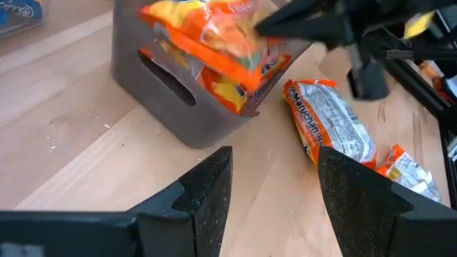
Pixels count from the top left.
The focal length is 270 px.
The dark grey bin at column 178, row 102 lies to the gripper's left.
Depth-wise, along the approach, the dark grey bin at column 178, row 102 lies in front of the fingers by 4.3 inches.
